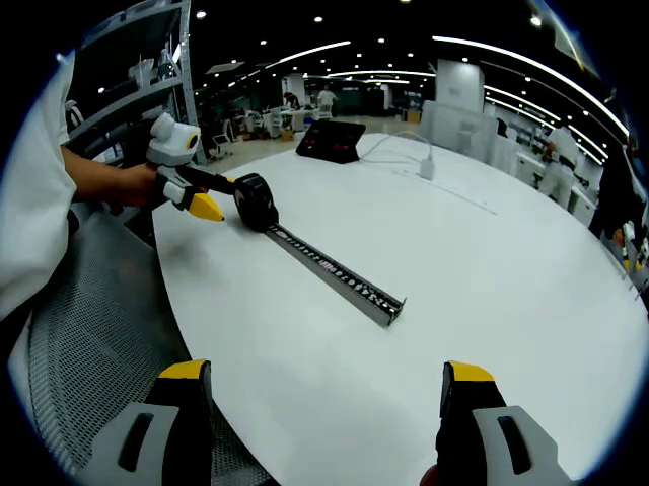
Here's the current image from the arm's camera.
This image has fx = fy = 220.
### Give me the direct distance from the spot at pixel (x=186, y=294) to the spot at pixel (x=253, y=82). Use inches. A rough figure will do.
241 inches.

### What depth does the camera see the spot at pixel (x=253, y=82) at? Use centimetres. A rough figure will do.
392 centimetres.

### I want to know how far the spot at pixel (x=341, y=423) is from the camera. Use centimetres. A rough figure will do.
13 centimetres.

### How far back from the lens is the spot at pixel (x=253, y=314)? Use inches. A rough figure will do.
8 inches.

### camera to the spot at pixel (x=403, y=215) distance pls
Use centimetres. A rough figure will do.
33 centimetres.

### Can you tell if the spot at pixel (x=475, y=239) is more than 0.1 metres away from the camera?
Yes.

